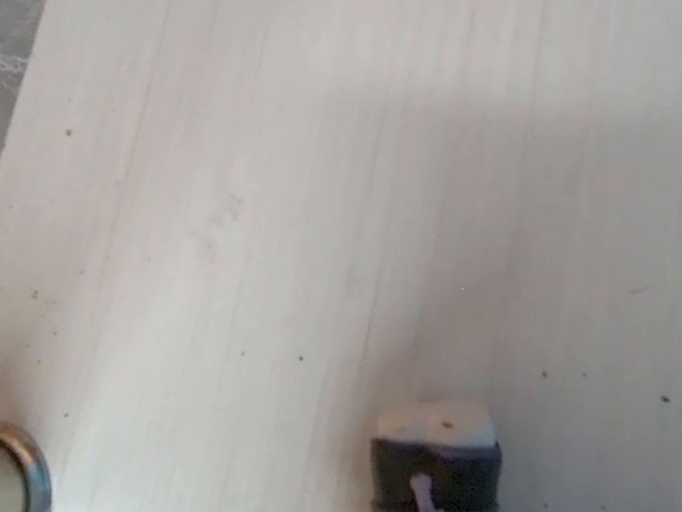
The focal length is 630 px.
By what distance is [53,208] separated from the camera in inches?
6.01

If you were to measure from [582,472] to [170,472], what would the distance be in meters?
0.08

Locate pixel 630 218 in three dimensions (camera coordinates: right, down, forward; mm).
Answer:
(57, -7, 118)

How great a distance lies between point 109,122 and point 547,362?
0.11m

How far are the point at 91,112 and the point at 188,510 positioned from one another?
3.44 inches

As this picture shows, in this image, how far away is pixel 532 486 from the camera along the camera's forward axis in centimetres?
11.6

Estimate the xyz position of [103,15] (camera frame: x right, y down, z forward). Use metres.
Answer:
(-0.057, -0.055, 0.158)

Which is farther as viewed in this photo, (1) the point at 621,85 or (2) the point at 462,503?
(1) the point at 621,85

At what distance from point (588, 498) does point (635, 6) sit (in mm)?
92

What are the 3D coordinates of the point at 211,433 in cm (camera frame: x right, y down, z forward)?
(-2.6, 3.4, 13.4)

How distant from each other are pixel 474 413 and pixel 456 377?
0.01 metres

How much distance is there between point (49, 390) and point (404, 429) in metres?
0.08

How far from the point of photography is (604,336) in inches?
4.59

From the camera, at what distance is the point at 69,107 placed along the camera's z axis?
15.6cm

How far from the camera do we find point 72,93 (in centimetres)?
15.7

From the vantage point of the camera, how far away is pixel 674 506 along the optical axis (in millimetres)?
109

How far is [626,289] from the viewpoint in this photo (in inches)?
4.60

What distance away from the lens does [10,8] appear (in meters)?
0.25

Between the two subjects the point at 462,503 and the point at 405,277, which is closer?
the point at 462,503

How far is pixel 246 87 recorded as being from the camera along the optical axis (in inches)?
5.71
